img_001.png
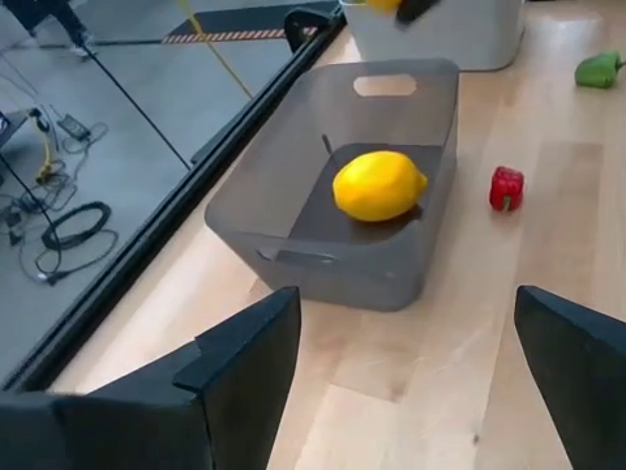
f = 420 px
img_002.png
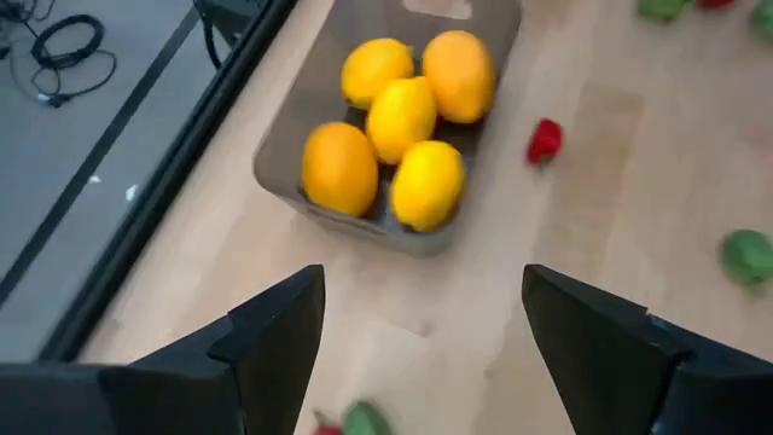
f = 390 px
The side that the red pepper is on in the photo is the right.
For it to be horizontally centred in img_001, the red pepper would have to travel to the left.
